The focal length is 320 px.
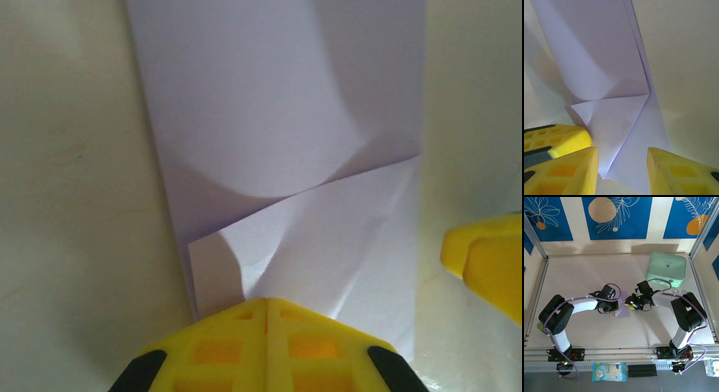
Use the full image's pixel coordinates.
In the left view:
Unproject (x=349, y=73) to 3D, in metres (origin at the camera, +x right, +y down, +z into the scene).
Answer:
(0.029, -0.039, 0.103)

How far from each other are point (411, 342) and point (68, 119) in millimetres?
164

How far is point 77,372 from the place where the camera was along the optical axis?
82mm

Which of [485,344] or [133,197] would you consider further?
[485,344]

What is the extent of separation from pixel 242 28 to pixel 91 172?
5.2cm

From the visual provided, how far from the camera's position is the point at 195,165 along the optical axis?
8.6 centimetres

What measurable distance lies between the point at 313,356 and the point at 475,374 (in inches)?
7.10

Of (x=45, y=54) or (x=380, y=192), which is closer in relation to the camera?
(x=45, y=54)

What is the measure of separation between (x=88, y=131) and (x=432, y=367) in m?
0.19

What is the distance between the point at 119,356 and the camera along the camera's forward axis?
8.6cm

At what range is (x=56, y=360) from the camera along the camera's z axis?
79 mm

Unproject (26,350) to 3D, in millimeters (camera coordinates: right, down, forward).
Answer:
(-56, 37, 76)

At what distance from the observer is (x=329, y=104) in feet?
0.33

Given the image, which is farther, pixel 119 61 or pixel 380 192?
pixel 380 192

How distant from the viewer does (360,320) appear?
0.429 ft

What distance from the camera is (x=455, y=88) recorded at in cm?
12.9

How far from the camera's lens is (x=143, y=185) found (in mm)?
80
